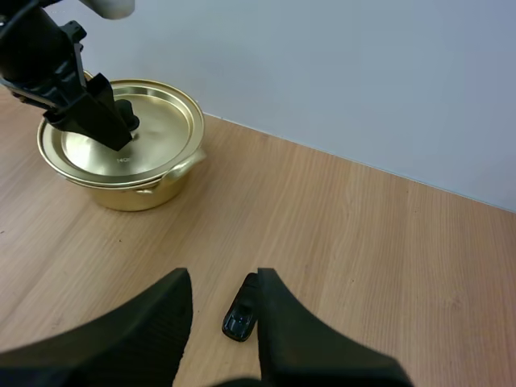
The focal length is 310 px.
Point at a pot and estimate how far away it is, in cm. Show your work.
Position in the image: (137, 177)
Edge pixels: (69, 181), (199, 107)
Apparent size = √((199 − 69)² + (181 − 107)²) = 150 px
Physical size ≈ 15.9 cm
Distance from the camera = focal length × physical size / apparent size = 310 × 15.9 / 150 = 32.9 cm
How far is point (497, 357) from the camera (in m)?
0.31
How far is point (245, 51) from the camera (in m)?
0.38
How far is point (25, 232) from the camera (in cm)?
33.1
